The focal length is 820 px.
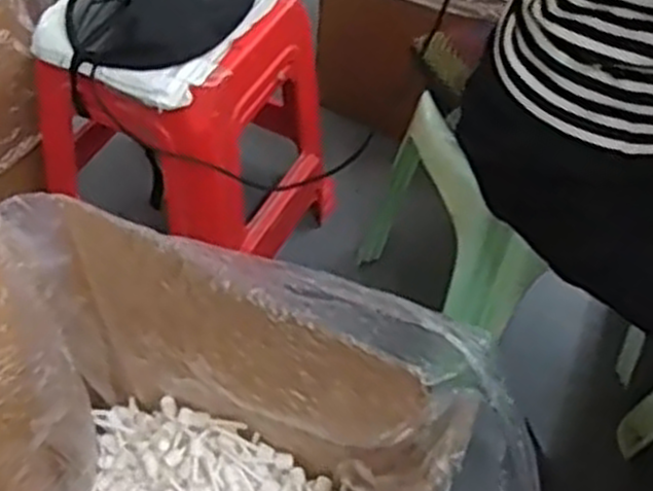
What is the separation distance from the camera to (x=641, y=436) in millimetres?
1212

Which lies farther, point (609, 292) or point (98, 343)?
point (98, 343)

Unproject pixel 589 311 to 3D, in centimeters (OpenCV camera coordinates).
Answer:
(38.9, 9.3, 132.1)

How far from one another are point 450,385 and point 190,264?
264mm

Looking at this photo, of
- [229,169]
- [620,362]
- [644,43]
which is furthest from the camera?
[620,362]

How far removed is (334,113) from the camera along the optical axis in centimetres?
147.1

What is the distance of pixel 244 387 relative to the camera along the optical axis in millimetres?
855

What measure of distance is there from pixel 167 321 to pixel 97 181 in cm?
60.5

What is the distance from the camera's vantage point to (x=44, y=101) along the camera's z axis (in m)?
1.068

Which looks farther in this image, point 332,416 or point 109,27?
point 109,27

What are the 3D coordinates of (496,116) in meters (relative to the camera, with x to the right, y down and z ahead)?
(0.162, -0.126, 0.816)

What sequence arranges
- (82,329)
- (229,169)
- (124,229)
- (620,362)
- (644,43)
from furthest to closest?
1. (620,362)
2. (229,169)
3. (82,329)
4. (124,229)
5. (644,43)

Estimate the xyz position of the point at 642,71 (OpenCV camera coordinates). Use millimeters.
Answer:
(248, -140, 679)

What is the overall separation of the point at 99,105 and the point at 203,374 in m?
0.380

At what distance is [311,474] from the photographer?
100.3 cm

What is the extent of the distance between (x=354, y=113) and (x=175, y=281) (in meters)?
0.724

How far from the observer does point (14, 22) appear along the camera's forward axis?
1.079 m

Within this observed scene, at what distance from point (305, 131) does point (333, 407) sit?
55.1cm

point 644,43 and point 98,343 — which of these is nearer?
point 644,43

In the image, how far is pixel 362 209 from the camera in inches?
55.66

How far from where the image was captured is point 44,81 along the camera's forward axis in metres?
1.027

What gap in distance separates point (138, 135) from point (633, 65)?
58.3cm

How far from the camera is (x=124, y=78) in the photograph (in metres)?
0.953
